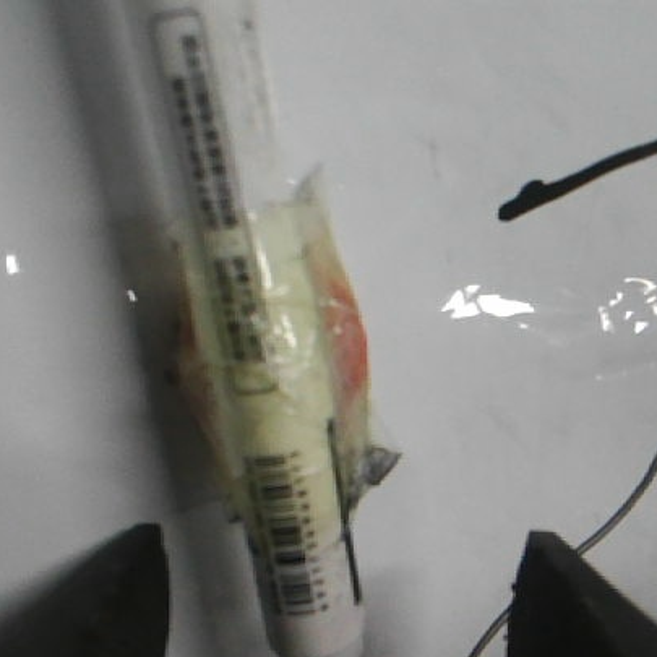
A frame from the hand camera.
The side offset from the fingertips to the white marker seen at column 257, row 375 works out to 0.4 inches left.
